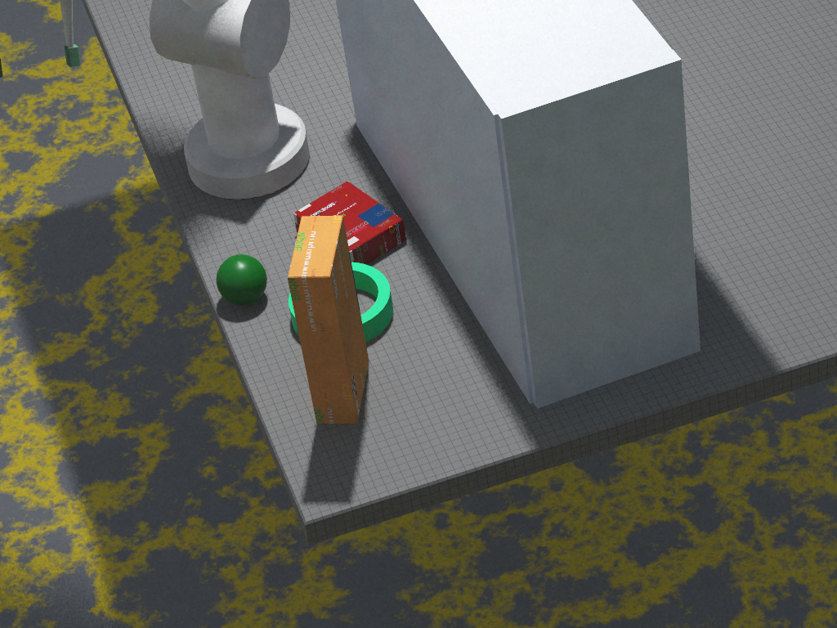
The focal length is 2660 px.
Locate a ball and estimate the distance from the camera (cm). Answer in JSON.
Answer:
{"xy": [241, 280], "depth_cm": 256.9}

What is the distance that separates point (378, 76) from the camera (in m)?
2.617

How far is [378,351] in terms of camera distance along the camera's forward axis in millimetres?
2530

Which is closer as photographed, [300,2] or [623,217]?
[623,217]

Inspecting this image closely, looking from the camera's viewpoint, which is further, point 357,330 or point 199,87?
point 199,87

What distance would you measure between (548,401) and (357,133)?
47.2 cm

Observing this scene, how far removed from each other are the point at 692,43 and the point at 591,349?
0.537m

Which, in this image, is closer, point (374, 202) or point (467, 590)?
point (374, 202)

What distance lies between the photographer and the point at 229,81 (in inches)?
104.58

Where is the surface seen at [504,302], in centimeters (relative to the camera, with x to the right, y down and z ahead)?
(7.8, -1.1, 241.4)

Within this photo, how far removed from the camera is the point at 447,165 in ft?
8.054

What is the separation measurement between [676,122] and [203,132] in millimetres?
645

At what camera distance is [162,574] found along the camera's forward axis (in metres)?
3.308

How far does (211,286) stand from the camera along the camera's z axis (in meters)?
2.630

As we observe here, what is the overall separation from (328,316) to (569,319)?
0.216 metres

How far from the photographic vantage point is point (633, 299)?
7.893 ft

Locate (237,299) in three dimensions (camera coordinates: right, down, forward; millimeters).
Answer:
(-175, -14, 2578)

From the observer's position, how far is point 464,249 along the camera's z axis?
2501 millimetres
